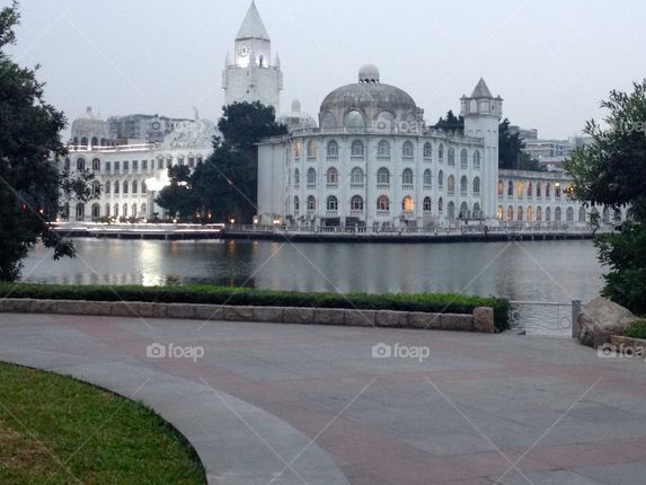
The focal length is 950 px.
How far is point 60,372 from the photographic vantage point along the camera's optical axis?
34.8 ft

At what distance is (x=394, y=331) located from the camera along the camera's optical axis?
15896 mm

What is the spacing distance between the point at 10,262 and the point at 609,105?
17.2m

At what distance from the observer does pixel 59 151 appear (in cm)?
2731

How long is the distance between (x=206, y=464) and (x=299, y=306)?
10.8m

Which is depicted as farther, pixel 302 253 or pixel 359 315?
pixel 302 253

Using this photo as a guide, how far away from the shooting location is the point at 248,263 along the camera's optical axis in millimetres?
62319

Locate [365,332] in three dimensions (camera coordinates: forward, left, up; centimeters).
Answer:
(1570, -71, -147)

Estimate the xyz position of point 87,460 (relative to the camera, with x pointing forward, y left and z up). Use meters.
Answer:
(6.76, 1.62, -1.50)

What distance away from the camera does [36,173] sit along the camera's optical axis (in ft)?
86.4

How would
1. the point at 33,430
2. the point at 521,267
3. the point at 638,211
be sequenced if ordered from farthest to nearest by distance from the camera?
the point at 521,267 > the point at 638,211 > the point at 33,430

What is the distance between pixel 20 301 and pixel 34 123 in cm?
931

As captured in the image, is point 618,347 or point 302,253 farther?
point 302,253

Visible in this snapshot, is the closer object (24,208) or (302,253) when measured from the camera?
(24,208)

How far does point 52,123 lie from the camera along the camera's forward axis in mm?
27790

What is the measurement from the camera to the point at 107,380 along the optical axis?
33.0ft

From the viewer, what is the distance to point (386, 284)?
44.8 meters

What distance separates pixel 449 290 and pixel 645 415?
32690mm

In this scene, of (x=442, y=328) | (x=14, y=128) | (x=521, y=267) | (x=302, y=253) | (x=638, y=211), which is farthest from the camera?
(x=302, y=253)

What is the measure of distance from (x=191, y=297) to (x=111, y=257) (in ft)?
168

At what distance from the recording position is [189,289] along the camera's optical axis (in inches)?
711

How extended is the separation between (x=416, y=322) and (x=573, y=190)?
8401 millimetres

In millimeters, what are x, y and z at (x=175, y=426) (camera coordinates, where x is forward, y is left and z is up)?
(7792, 1178, -1474)
